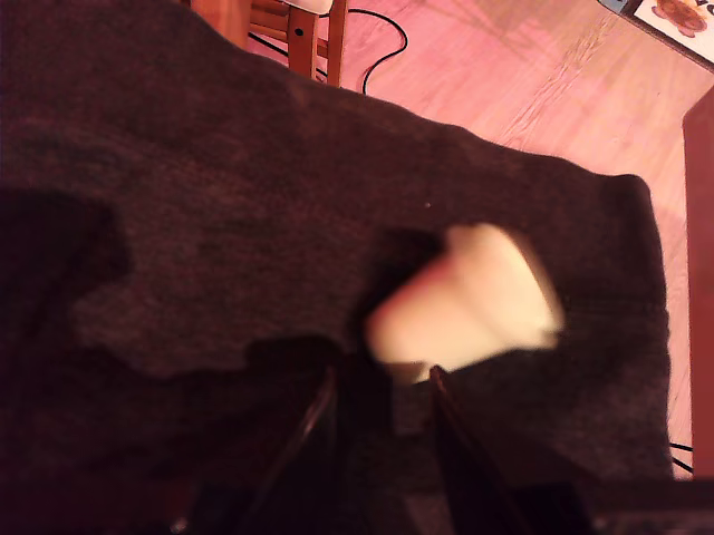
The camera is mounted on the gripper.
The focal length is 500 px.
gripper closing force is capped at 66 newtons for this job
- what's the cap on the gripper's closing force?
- the closing force is capped at 66 newtons.
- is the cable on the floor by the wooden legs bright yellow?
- no, it's black
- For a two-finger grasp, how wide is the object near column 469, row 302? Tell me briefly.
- About 39 millimetres, judging by the image.
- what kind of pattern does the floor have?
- it has a wood grain pattern.
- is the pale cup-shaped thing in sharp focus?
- no, it's motion-blurred
